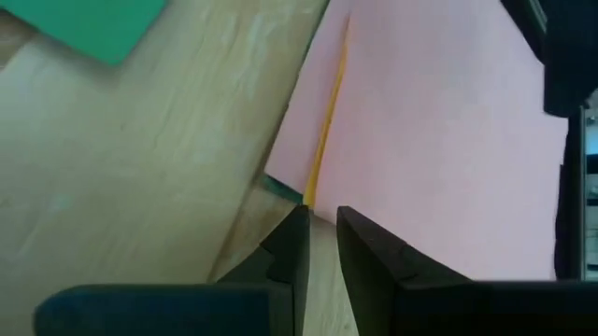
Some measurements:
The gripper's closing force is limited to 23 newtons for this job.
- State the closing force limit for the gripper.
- 23 newtons
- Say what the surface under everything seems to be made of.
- It looks like pale wood.
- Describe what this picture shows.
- Dark gripper fingers reach toward overlapping pink sheets with a yellow strip between them on a pale wood-like surface, with a green piece at the upper left.
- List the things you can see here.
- Pink sheets, a thin yellow strip, a green flat piece, a pale tabletop, dark gripper fingers and a dark object at the right.
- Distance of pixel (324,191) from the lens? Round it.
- 13 centimetres
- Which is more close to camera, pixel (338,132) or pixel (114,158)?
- Pixel (114,158)
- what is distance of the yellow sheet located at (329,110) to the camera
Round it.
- 13 centimetres
